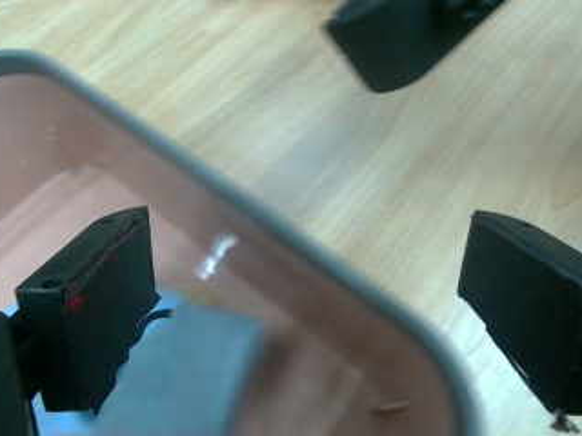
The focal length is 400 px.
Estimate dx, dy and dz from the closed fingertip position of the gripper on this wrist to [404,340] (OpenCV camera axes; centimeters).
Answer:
(3.5, 3.5, 2.3)

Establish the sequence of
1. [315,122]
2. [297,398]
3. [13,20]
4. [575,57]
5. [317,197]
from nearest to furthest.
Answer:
[297,398] → [317,197] → [315,122] → [575,57] → [13,20]

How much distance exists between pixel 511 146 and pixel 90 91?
25.2cm

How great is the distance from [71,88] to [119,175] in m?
0.075

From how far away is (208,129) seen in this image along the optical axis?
27.3 centimetres

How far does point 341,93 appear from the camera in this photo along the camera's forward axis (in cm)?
28.6

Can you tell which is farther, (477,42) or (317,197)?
(477,42)

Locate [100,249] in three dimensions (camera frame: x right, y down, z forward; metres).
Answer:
(-0.037, 0.006, 0.076)

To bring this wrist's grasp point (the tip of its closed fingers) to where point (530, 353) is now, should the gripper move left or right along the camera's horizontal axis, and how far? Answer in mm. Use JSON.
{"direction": "right", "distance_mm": 43}

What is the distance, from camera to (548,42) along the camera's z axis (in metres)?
0.307

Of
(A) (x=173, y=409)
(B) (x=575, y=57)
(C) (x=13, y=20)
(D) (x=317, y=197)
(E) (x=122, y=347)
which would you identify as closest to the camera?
(E) (x=122, y=347)

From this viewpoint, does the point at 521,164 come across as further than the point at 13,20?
No

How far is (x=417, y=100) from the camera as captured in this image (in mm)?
283

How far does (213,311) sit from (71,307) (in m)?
0.121

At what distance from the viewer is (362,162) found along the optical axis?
0.851ft

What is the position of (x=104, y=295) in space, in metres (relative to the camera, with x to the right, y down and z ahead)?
(-0.036, 0.015, 0.074)

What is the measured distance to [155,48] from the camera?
0.310 meters

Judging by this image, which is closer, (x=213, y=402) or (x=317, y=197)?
(x=213, y=402)

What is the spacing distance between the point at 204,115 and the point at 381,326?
19.9 cm

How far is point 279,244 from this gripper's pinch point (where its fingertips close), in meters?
0.038

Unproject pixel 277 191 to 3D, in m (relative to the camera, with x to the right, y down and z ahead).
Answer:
(-0.009, -0.017, 0.250)

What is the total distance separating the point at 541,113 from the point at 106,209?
0.296 metres

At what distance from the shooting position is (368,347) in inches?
6.79

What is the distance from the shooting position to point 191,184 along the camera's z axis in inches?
6.49

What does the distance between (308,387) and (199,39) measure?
0.271m

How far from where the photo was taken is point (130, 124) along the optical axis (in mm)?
166

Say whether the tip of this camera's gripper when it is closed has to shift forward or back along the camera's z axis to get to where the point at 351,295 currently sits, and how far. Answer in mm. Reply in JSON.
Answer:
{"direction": "forward", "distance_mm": 26}
